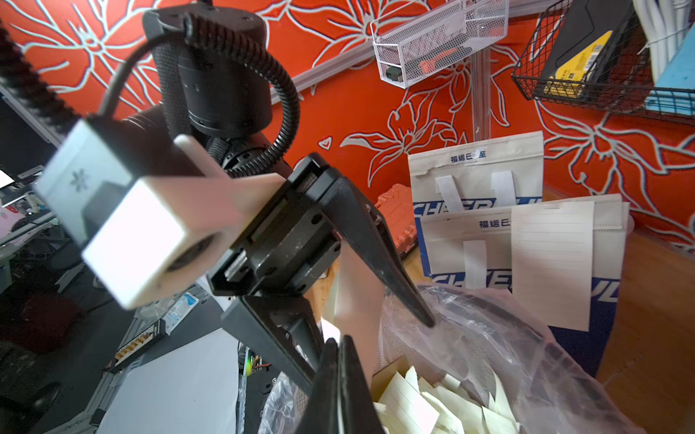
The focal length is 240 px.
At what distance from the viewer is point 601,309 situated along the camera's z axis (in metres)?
0.27

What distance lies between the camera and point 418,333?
259 mm

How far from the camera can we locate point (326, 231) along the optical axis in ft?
0.53

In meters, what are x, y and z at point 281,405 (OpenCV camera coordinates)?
(-0.049, 0.151, 0.203)

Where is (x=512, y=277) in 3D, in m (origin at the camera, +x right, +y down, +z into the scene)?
(0.212, 0.076, 0.300)

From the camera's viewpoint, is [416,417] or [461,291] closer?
[461,291]

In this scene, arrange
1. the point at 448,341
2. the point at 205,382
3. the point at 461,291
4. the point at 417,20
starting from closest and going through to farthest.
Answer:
the point at 461,291, the point at 448,341, the point at 205,382, the point at 417,20

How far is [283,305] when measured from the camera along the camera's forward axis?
15.9 centimetres

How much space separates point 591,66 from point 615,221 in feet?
0.72

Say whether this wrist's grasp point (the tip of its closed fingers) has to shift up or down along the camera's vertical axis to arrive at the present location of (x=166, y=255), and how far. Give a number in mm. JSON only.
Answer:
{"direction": "up", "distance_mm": 40}

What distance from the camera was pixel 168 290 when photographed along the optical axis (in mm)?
77

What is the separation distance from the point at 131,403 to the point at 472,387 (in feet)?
2.48

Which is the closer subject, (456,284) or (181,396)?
(456,284)

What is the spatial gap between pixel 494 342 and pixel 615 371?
0.30m

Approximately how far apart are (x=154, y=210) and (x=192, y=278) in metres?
0.03

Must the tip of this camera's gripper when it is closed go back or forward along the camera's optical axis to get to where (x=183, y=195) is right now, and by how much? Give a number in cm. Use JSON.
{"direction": "back", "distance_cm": 2.9}

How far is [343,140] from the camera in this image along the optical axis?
0.71 metres

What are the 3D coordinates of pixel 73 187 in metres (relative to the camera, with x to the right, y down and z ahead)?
(-0.070, -0.006, 0.064)

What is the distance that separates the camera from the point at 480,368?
249mm

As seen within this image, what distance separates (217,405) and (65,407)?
0.50 meters

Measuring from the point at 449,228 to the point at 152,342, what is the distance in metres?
0.86

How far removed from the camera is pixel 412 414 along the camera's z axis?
0.836 ft

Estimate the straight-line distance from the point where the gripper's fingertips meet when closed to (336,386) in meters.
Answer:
0.03

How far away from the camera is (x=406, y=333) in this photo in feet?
0.86

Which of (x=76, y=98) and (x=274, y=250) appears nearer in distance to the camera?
(x=274, y=250)

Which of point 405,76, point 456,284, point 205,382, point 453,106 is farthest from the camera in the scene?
point 453,106

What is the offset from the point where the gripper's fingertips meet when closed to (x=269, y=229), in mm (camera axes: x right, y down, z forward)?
(-42, -41, 47)
